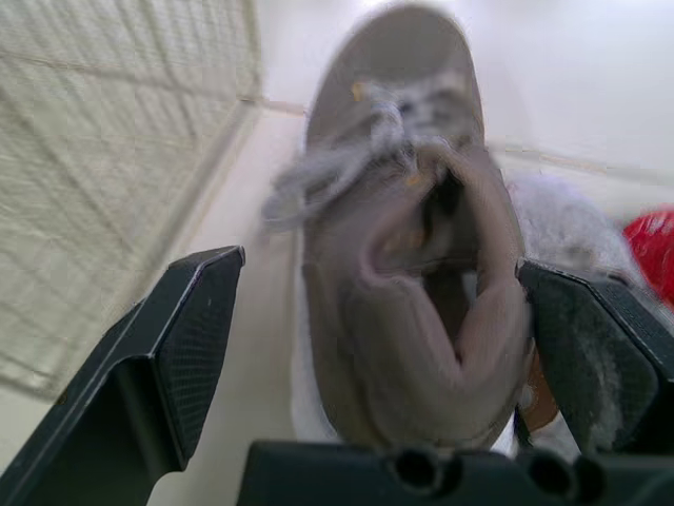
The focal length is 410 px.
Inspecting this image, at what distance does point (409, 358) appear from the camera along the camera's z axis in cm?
7.8

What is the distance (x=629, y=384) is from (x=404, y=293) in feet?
0.130

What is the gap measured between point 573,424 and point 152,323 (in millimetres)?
76

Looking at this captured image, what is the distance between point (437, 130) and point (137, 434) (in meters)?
0.125

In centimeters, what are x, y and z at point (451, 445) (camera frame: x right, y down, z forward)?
(2.1, 3.6, 7.7)

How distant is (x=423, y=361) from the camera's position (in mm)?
78

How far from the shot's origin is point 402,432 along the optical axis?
0.079 metres

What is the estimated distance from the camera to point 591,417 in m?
0.071

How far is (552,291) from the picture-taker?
8.3 cm

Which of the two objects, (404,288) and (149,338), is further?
(404,288)

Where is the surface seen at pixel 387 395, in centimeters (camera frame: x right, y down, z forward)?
(0.9, 2.8, 8.1)

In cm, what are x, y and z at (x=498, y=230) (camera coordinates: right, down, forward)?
(3.9, -0.6, 10.1)

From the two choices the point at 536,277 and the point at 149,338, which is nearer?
the point at 149,338

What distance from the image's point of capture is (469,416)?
3.09 inches

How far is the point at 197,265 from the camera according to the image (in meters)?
0.080

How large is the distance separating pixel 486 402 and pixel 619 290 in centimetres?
3.2

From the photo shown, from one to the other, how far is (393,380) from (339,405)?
21mm

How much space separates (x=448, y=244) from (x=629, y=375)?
5.3 cm

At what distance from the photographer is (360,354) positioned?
8.7 centimetres

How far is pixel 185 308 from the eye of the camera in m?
0.068
